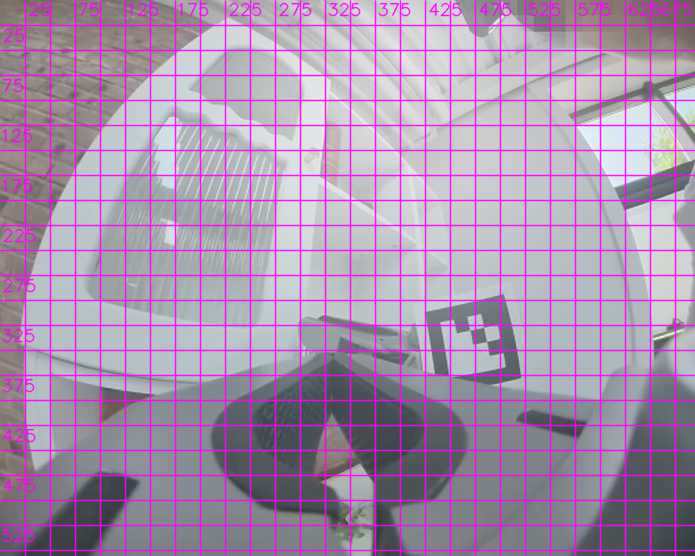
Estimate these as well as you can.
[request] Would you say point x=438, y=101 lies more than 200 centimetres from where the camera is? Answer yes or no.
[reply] No
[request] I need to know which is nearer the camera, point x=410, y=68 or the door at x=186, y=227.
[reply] The door at x=186, y=227
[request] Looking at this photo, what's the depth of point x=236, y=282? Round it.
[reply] 22 centimetres
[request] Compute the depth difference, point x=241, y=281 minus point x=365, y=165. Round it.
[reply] -45 centimetres
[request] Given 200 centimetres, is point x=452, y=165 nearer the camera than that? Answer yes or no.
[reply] Yes
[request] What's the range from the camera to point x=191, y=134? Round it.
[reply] 18 centimetres
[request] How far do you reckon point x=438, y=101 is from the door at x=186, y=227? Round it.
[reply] 134 centimetres
